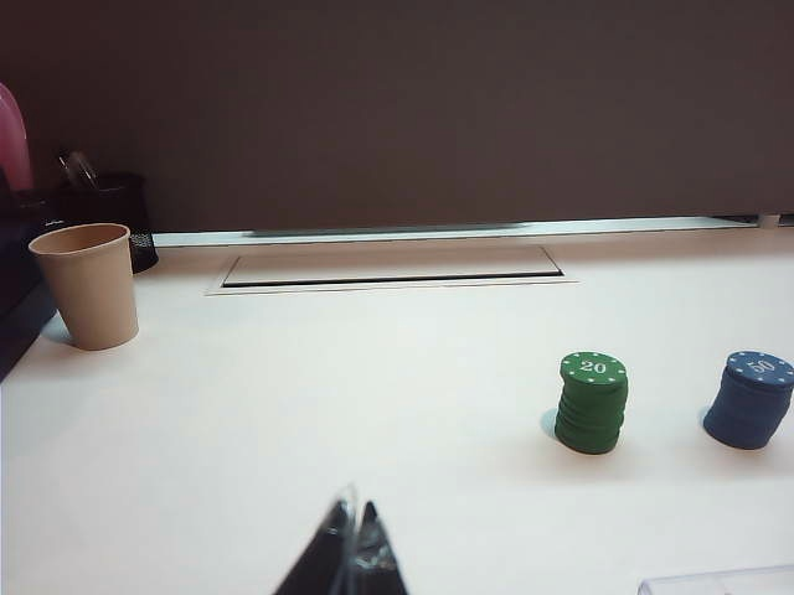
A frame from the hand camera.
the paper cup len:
106 millimeters.
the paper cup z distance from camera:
432 millimeters.
